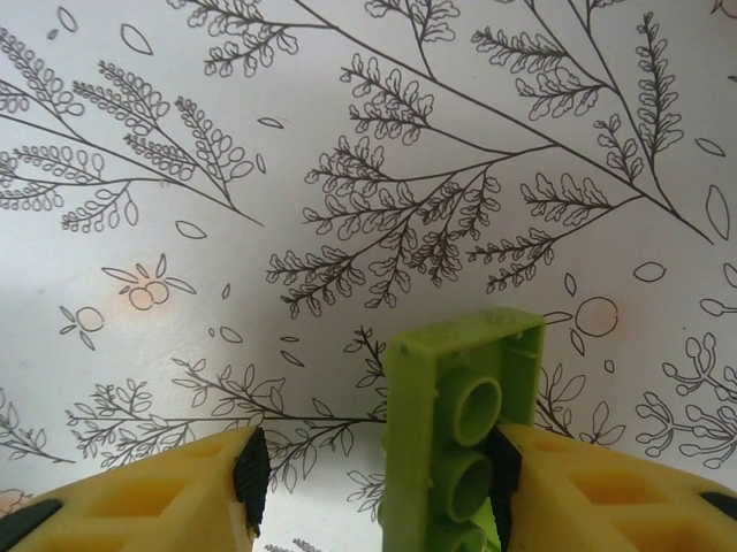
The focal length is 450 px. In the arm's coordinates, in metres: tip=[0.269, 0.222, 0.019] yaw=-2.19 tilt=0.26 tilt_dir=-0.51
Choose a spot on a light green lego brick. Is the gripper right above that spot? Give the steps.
Light green lego brick: at (462, 374)
Going straight down, the gripper lands at: (377, 446)
Gap right in the picture ≈ 0.015 m
Gap up in the picture ≈ 0.020 m
Picture right, in the arm's axes = (cos(yaw), sin(yaw)) = (cos(-2.19), sin(-2.19)) = (-0.580, -0.814)
Picture up, in the arm's axes = (-sin(yaw), cos(yaw)) = (0.814, -0.580)
Move = gap right × picture right + gap up × picture up = 0.015 × (-0.580, -0.814) + 0.020 × (0.814, -0.580) = (0.008, -0.024) m
Goal = tip + move = (0.269, 0.222) + (0.008, -0.024) = (0.277, 0.198) m
Distance to move = √(0.008² + (-0.024)²) = 0.025 m
Lined up (within 0.02 m)? 0.025 ≥ 0.02, so no
